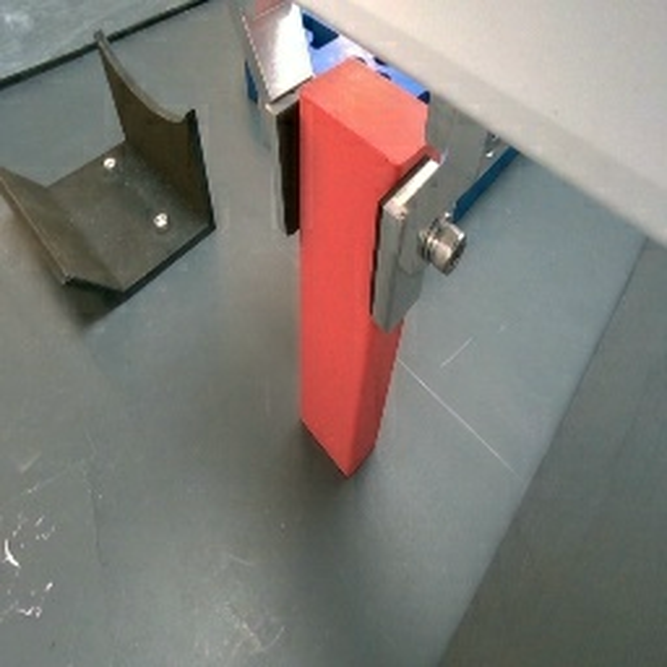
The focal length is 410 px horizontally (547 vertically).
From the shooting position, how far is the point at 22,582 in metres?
0.196

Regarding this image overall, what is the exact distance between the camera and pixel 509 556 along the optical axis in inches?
7.71

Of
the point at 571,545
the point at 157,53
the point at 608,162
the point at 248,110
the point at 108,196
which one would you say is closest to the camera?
the point at 608,162

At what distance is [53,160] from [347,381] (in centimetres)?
32.5

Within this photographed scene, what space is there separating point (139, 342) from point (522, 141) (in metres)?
0.250

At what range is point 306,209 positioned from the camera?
0.488 feet

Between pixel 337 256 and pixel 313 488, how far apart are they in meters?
0.112

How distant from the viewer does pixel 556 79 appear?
0.204 ft

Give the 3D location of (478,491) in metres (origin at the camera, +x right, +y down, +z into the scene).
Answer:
(0.084, 0.065, 0.223)

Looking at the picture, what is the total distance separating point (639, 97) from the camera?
5.6 cm

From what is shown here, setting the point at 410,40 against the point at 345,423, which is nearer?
the point at 410,40

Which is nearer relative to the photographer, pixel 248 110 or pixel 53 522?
pixel 53 522

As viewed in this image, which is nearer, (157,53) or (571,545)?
(571,545)

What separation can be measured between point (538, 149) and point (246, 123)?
1.167ft

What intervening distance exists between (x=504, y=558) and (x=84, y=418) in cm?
23.6

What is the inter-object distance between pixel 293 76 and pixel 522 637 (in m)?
0.184

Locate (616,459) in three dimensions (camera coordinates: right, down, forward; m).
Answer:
(0.142, 0.047, 0.197)

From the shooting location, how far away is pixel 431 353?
26.5cm

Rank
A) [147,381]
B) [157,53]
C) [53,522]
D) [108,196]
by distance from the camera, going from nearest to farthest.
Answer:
[53,522] → [147,381] → [108,196] → [157,53]

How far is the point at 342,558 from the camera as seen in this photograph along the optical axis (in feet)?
0.673

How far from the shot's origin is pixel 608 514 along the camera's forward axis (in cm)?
18.0

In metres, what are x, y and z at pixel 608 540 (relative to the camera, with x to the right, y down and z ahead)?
(0.121, 0.067, 0.172)

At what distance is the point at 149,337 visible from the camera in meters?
0.265
